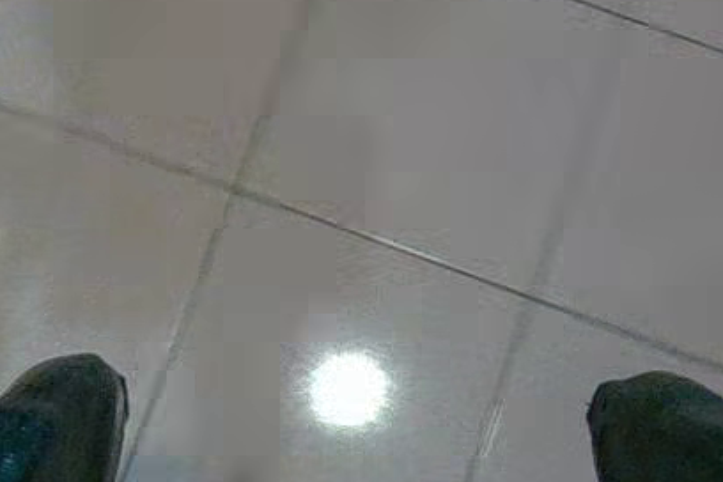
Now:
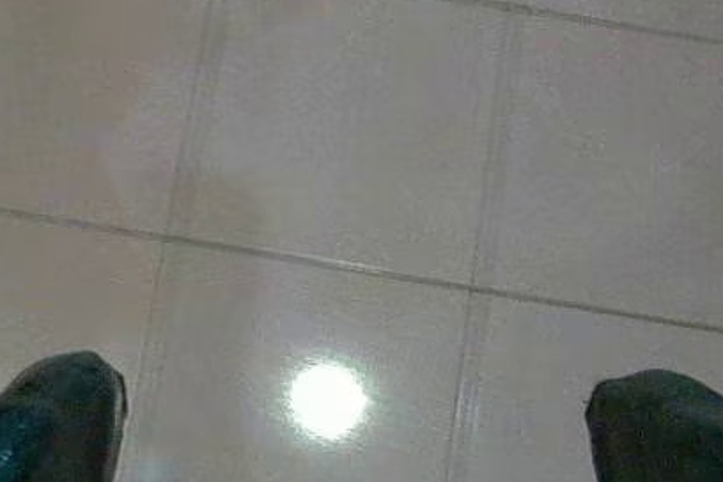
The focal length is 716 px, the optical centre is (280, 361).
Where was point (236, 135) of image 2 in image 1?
[318, 98]
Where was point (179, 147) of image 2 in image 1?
[259, 101]
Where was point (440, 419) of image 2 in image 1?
[466, 420]
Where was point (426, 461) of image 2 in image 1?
[444, 459]
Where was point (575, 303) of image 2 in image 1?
[627, 331]
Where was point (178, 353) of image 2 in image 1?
[219, 304]
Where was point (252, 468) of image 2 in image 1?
[270, 431]
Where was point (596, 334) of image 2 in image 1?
[643, 366]
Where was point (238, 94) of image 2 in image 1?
[328, 58]
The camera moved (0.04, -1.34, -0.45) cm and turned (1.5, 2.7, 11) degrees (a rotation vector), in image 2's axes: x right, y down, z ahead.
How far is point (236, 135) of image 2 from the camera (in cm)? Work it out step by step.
Match in image 1: (318, 98)
Lens distortion: small
Without the rotation = (318, 98) rotated by (-1.5, -2.7, -11) degrees = (236, 120)
Parallax in y = 120 - 135 = -15 px
Pixels from centre = 120 - 361 = -241 px
Depth = (focal length * move down - pixels from centre * move ahead) / parallax = (716 * (-1.34) - (-241) * (-0.45)) / (-15) = (-959.44 - 108.45) / (-15) = -1067.89 / (-15) = 71.2 cm
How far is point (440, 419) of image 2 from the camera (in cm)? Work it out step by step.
Match in image 1: (466, 420)
Lens distortion: small
Without the rotation = (466, 420) rotated by (-1.5, -2.7, -11) degrees = (440, 405)
Parallax in y = 405 - 419 = -14 px
Pixels from centre = 405 - 361 = 44 px
Depth = (focal length * move down - pixels from centre * move ahead) / parallax = (716 * (-1.34) - 44 * (-0.45)) / (-14) = (-959.44 - (-19.8)) / (-14) = -939.64 / (-14) = 67.1 cm
